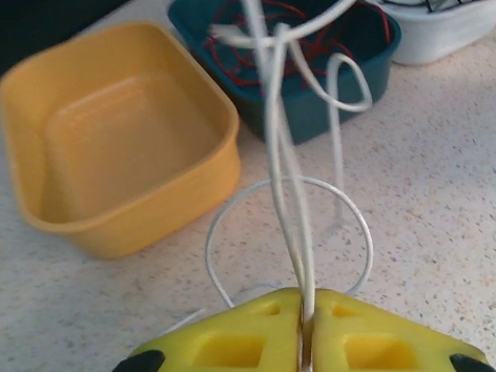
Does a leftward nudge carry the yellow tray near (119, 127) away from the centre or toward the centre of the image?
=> Away from the centre.
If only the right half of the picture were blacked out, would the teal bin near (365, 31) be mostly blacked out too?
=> Yes.
